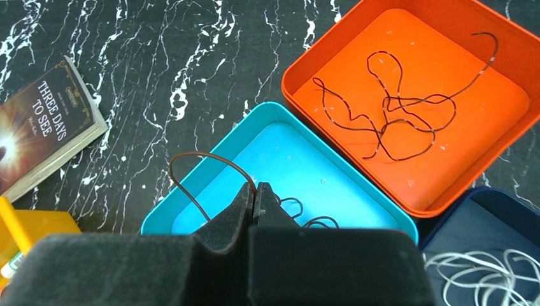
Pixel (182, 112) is 0in above the table.
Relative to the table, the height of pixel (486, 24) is 2in.
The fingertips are 6in off the table.
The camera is 12in above the table.
